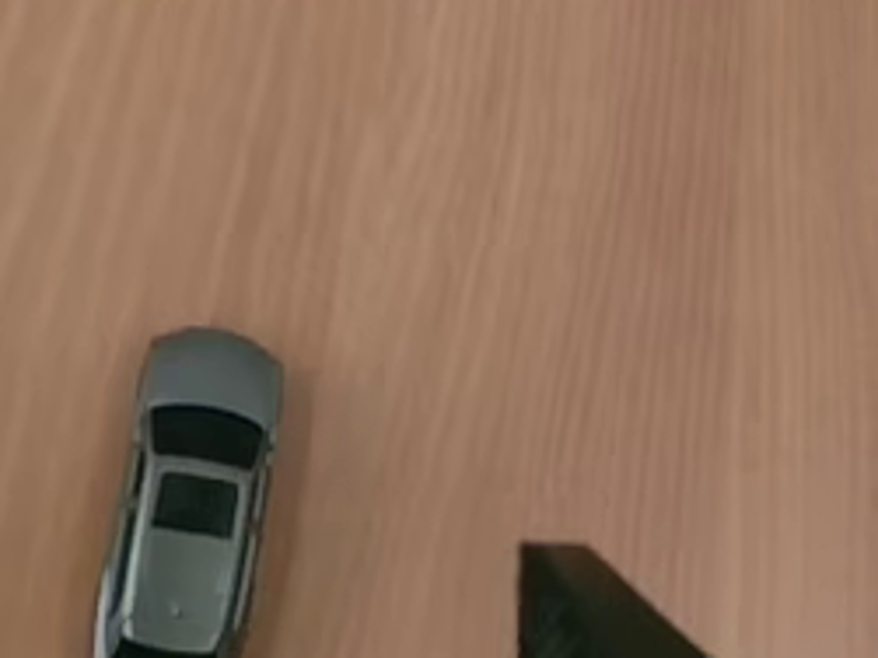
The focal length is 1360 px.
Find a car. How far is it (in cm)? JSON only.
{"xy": [208, 407], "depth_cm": 24.1}
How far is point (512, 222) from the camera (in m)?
0.28
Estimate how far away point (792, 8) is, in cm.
31.3
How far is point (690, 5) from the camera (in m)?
0.31
